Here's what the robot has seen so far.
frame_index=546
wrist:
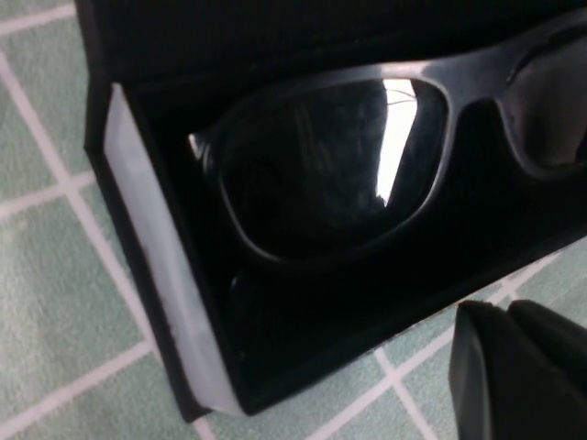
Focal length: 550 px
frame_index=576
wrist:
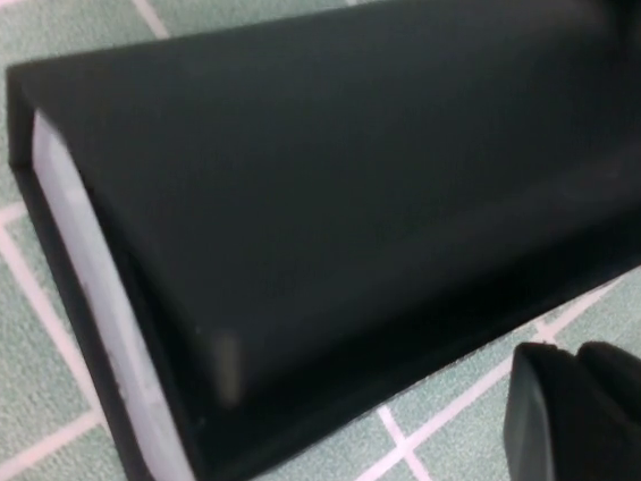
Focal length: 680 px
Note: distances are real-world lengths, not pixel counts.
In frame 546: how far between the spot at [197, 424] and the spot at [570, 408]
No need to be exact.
about 9 cm

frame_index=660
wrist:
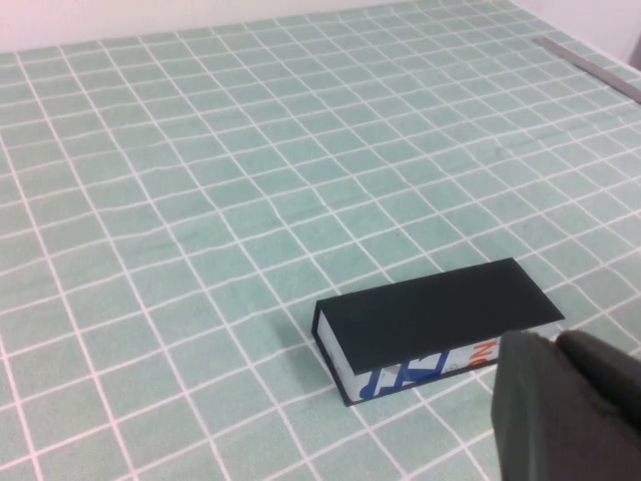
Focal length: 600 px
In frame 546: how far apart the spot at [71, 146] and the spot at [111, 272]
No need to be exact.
about 3 cm

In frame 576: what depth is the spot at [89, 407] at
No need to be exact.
about 13 cm

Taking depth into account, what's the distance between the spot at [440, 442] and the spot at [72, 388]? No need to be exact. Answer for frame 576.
about 9 cm

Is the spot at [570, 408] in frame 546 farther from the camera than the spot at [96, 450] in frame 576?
no

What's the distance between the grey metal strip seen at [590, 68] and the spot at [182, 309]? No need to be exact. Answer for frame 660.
about 57 cm

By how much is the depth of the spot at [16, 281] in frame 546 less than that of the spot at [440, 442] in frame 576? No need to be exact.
4 cm

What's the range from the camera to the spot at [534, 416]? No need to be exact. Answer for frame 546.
about 7 cm

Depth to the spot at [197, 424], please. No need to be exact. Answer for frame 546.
about 14 cm

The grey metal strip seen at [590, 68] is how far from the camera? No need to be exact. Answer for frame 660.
about 72 cm

